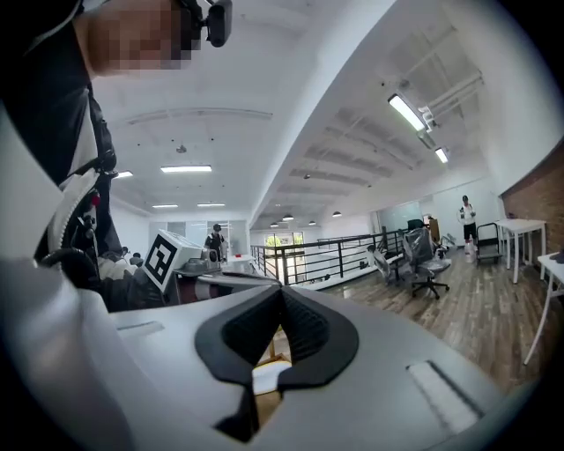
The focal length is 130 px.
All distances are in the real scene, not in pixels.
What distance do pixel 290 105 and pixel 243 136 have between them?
1825 mm

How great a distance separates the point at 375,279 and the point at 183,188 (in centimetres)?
749.0

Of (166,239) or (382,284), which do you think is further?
(382,284)

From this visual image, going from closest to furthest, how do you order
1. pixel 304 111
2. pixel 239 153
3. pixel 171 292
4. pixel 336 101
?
1. pixel 171 292
2. pixel 336 101
3. pixel 304 111
4. pixel 239 153

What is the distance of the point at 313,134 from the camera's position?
1.209 m

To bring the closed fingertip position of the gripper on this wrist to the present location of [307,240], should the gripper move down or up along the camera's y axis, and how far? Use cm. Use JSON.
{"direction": "down", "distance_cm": 86.8}

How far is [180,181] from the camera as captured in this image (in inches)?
175.64

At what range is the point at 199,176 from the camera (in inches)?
171.64

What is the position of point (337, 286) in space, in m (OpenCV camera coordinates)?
(1.204, 1.439, 2.573)

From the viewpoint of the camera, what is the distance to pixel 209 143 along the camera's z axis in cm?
288.5

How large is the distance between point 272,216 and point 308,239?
2.003m

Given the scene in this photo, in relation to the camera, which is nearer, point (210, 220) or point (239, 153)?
point (239, 153)

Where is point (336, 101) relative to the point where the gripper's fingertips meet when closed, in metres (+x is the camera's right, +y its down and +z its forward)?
(0.444, -1.012, 0.712)

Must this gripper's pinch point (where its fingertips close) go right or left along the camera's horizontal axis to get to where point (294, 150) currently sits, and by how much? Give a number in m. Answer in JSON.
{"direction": "right", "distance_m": 0.157}

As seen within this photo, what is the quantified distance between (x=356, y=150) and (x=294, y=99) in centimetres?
309.3

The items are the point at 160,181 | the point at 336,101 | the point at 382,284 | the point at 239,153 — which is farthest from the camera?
the point at 160,181

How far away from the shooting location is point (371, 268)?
319.5 cm

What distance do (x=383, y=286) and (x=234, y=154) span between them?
483.4 cm

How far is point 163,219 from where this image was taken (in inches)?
210.36

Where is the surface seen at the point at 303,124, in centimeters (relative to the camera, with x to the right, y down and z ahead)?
(20.7, -92.0, 111.2)

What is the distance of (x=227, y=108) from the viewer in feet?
6.363

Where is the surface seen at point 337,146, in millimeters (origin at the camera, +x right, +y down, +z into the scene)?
(1587, -2091, 3342)

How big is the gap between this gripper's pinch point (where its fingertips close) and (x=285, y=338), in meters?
1.692

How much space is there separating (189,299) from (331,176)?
546.8 centimetres

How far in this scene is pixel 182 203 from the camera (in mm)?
5691

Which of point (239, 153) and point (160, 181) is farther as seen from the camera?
point (160, 181)

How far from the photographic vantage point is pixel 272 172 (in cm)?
229.4
